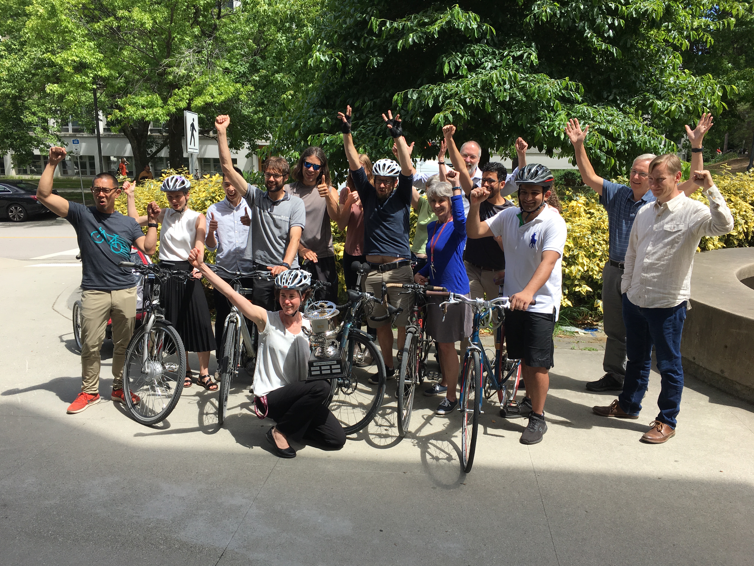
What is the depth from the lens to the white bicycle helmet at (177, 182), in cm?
477.3
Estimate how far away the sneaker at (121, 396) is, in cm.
475.7
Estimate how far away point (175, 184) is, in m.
4.70
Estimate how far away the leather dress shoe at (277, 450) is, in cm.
389.3
